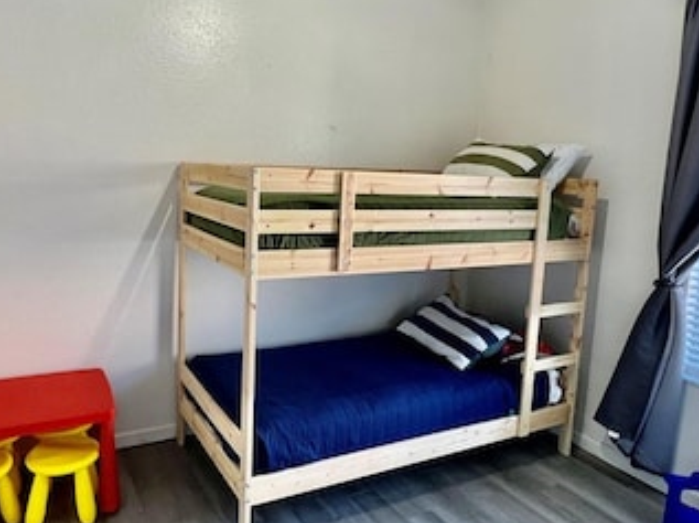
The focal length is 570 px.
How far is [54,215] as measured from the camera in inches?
97.5

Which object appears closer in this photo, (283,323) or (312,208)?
(312,208)

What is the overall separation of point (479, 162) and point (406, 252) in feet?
3.15

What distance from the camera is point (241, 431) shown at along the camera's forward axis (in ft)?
7.06

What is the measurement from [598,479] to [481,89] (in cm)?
229

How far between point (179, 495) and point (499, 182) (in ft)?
6.36

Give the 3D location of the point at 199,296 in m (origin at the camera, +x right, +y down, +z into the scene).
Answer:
(-0.77, 0.17, 2.86)

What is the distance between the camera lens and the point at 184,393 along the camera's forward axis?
2.82m

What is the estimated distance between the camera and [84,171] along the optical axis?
2.50m

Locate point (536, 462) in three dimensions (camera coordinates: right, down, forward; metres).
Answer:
(0.93, 1.00, 2.97)

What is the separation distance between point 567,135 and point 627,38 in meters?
0.54

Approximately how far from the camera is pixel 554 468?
115 inches

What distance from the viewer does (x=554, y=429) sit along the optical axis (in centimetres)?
316

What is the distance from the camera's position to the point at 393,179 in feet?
7.21

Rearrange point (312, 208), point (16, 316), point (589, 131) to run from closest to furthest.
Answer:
point (312, 208), point (16, 316), point (589, 131)

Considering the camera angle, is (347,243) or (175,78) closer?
(347,243)

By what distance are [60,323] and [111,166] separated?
2.48 ft

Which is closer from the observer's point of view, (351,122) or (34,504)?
(34,504)

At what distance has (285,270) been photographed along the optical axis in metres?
2.06

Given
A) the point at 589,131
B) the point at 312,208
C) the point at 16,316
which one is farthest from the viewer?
the point at 589,131

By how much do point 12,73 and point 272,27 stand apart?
123 cm

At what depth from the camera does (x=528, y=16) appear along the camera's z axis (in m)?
3.23

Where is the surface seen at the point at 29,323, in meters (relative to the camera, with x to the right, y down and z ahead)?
(-1.44, 0.27, 2.50)
